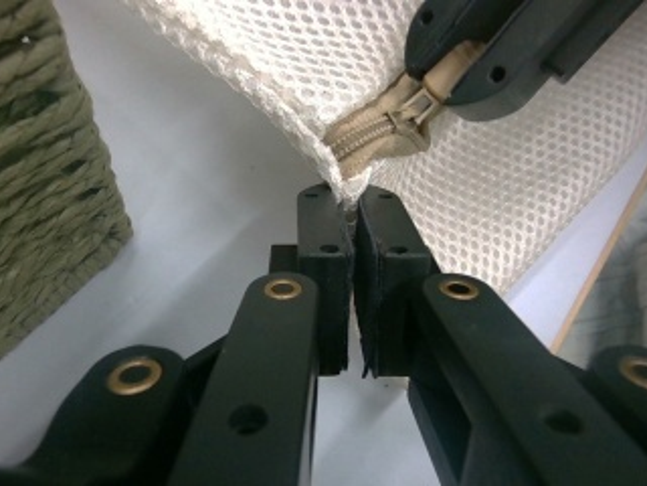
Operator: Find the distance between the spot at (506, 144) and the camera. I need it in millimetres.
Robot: 136 millimeters.
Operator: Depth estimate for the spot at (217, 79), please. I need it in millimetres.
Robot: 156 millimeters.
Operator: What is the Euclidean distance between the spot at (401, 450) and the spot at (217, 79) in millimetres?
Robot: 135 millimeters.
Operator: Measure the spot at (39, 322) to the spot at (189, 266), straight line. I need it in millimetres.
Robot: 40 millimeters.
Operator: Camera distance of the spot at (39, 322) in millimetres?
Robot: 110 millimeters.
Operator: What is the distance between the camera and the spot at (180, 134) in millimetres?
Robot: 144 millimeters.
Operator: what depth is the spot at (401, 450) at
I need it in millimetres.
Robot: 123 millimeters.
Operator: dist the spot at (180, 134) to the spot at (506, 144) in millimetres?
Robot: 104 millimeters.
